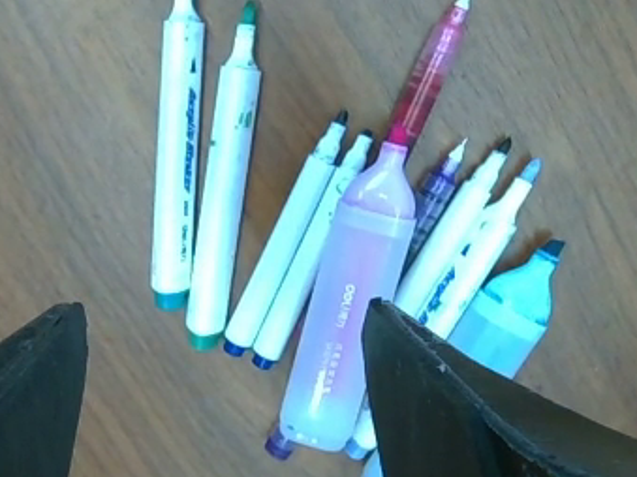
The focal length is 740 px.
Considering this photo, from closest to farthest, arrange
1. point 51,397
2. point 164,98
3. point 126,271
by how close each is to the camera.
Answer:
point 51,397
point 164,98
point 126,271

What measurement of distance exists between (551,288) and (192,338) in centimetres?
11.7

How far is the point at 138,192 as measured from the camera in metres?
0.241

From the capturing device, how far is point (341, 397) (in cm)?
23.0

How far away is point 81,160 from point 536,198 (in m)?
0.146

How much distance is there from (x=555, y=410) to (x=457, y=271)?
0.462 feet

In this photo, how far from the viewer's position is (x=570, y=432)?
0.282 ft

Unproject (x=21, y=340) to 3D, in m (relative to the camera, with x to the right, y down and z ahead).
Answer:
(-0.047, 0.016, 0.113)

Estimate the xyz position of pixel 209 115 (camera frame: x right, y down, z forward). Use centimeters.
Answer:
(-3.5, -3.9, 23.3)

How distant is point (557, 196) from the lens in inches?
9.42

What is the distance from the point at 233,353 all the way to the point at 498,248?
90mm

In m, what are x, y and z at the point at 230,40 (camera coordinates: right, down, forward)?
(-0.028, -0.062, 0.229)

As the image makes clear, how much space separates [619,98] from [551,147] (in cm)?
2.4

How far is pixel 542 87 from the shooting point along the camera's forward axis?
23.2 cm

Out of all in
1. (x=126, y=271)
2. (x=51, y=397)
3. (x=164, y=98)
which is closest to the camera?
(x=51, y=397)

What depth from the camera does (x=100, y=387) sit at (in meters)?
0.257

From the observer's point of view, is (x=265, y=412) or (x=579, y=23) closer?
(x=579, y=23)

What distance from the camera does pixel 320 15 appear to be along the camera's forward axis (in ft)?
0.747

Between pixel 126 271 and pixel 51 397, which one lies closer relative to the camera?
pixel 51 397

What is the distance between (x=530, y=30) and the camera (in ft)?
0.748

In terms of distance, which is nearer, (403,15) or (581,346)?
(403,15)

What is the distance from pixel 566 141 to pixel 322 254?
0.082 metres

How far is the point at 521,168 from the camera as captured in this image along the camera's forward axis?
0.237 m
